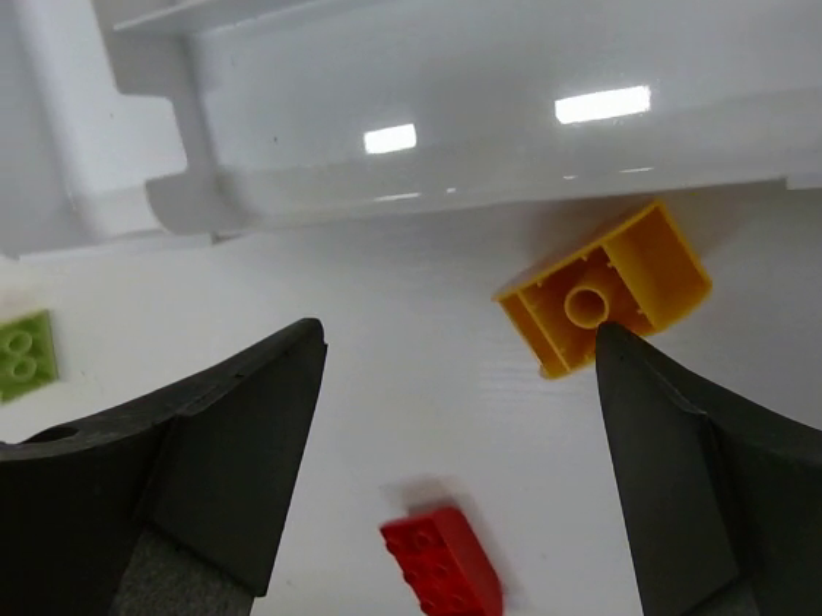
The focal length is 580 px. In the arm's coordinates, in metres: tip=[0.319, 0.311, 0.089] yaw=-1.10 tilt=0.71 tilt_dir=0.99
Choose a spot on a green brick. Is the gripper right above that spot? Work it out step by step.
Green brick: at (27, 352)
Going straight down, the gripper lands at: (508, 292)
Error right in the image ≈ -0.294 m
Error up in the image ≈ -0.079 m
Image right, in the arm's axes = (cos(yaw), sin(yaw)) = (cos(-1.10), sin(-1.10)) = (0.454, -0.891)
Image up, in the arm's axes = (-sin(yaw), cos(yaw)) = (0.891, 0.454)
Move = error right × image right + error up × image up = -0.294 × (0.454, -0.891) + (-0.079) × (0.891, 0.454) = (-0.204, 0.226) m
New position = tip + move = (0.319, 0.311) + (-0.204, 0.226) = (0.115, 0.537) m
Length of the move = √((-0.204)² + 0.226²) = 0.304 m
Lined up (within 0.02 m)? 0.304 ≥ 0.02, so no
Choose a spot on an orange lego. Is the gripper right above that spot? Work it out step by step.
Orange lego: at (634, 276)
Going straight down, the gripper lands at: (508, 292)
Error right in the image ≈ 0.039 m
Error up in the image ≈ 0.011 m
Image right, in the arm's axes = (cos(yaw), sin(yaw)) = (cos(-1.10), sin(-1.10)) = (0.454, -0.891)
Image up, in the arm's axes = (-sin(yaw), cos(yaw)) = (0.891, 0.454)
Move = error right × image right + error up × image up = 0.039 × (0.454, -0.891) + 0.011 × (0.891, 0.454) = (0.028, -0.030) m
New position = tip + move = (0.319, 0.311) + (0.028, -0.030) = (0.347, 0.281) m
Length of the move = √(0.028² + (-0.030)²) = 0.041 m
Lined up (within 0.02 m)? 0.041 ≥ 0.02, so no
